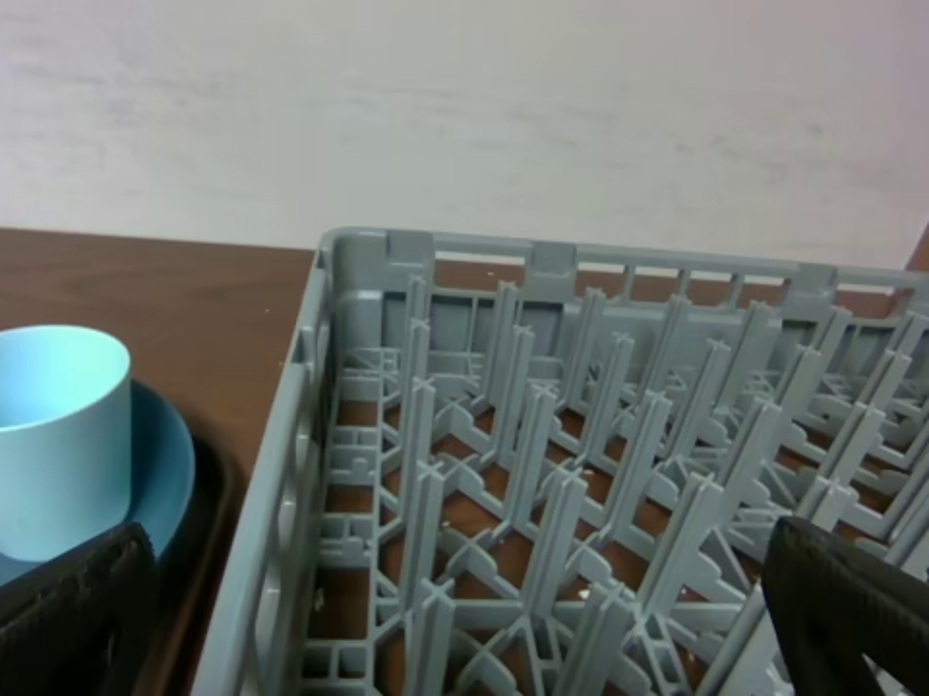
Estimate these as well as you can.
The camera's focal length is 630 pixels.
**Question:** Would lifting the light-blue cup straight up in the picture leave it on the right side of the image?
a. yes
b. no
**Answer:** b.

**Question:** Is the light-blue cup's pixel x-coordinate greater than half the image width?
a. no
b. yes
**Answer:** a.

